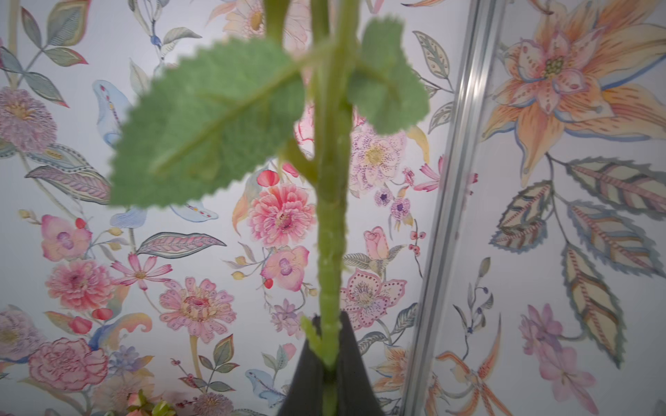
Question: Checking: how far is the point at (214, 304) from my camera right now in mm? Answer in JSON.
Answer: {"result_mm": 476}

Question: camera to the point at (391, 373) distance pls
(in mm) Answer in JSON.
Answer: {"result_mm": 560}

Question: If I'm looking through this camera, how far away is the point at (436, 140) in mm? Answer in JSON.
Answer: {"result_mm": 433}

